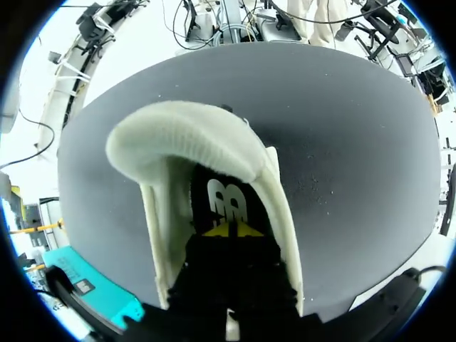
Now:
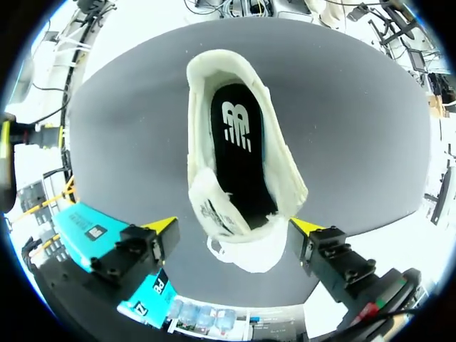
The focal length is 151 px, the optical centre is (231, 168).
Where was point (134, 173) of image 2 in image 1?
[114, 241]
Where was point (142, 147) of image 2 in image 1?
[118, 216]
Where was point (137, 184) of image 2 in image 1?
[119, 252]
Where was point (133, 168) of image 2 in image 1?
[113, 236]
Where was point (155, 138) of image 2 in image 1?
[130, 209]
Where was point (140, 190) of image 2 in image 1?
[122, 259]
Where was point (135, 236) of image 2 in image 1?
on the gripper
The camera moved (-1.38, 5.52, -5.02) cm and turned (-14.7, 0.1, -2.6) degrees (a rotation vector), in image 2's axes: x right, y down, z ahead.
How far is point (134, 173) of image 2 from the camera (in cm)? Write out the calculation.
In image 1: (114, 241)
Lens distortion: too large to triangulate
Estimated depth: about 24.4 cm
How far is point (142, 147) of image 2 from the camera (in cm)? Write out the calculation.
In image 1: (118, 216)
Lens distortion: too large to triangulate
Estimated depth: about 22.9 cm
